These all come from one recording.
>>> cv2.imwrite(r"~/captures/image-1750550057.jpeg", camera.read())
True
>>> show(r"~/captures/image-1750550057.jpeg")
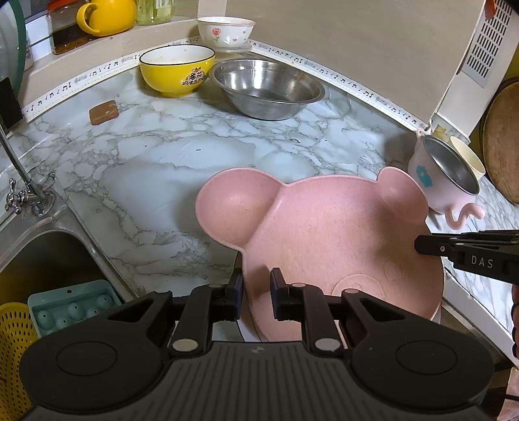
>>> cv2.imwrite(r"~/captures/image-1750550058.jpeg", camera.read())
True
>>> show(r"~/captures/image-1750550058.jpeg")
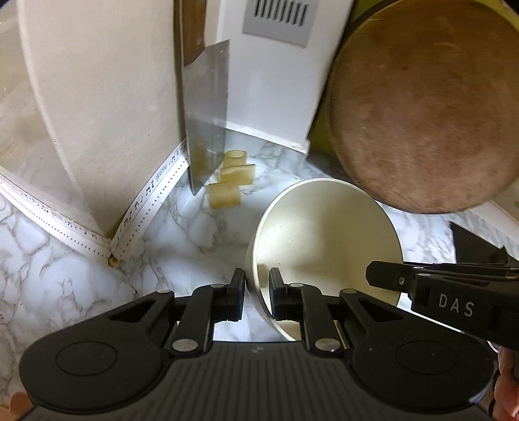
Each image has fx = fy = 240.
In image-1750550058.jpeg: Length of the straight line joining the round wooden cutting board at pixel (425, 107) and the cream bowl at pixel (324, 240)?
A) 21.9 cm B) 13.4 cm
A) 21.9 cm
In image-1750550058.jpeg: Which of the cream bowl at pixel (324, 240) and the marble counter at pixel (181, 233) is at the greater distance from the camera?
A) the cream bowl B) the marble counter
B) the marble counter
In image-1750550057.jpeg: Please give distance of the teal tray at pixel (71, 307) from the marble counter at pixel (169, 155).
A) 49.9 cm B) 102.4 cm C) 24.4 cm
C) 24.4 cm
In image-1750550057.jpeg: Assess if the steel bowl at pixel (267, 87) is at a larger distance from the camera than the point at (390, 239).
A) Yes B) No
A) Yes
